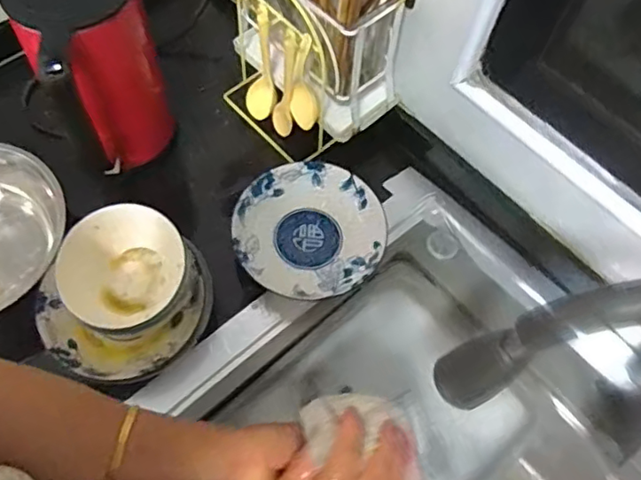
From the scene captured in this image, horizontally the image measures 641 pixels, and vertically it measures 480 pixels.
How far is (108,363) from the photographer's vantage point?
61.0cm

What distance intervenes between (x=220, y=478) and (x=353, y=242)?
333 mm

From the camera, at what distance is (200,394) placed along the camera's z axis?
0.629m

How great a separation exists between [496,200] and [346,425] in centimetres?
40.0

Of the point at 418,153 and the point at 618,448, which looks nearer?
the point at 618,448

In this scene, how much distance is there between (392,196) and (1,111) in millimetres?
581

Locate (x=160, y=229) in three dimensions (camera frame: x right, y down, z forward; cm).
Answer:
(-16.9, -1.1, 61.0)

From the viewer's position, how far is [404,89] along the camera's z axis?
73.3 centimetres

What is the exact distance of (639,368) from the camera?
641mm

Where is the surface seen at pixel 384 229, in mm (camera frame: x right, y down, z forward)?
(75, -12, 699)

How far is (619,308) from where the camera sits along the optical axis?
0.367 m

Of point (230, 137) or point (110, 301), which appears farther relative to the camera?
point (230, 137)

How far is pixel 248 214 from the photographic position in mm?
704

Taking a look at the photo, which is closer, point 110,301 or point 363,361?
point 110,301

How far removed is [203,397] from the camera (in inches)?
24.73

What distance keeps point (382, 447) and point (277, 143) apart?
1.472 ft

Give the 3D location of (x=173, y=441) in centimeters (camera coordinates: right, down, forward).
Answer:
(-11.0, 15.1, 43.4)

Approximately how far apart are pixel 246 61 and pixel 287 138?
122 mm

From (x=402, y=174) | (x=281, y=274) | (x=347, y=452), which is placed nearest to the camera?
(x=347, y=452)

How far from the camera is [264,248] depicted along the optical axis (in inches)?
27.49

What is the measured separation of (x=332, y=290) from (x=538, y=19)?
13.45 inches

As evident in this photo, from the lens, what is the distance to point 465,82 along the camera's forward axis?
2.116 feet

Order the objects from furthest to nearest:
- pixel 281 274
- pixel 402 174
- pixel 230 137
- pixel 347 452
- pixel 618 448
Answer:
pixel 230 137, pixel 402 174, pixel 281 274, pixel 618 448, pixel 347 452
